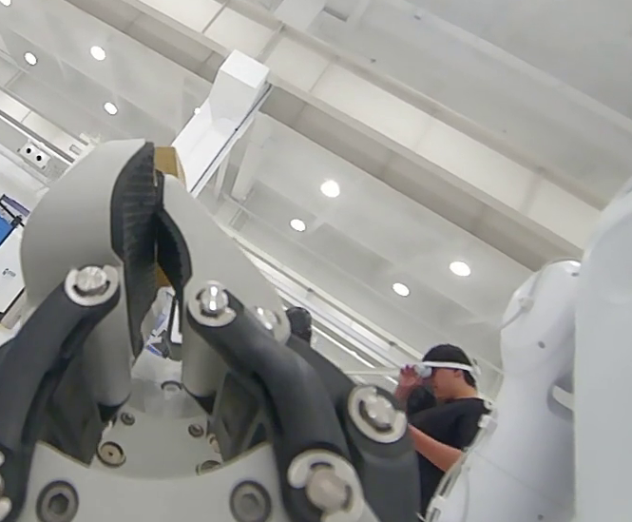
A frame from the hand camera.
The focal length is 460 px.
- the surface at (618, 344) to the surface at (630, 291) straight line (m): 0.03
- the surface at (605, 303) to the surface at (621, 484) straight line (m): 0.09
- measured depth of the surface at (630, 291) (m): 0.30
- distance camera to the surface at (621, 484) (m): 0.29
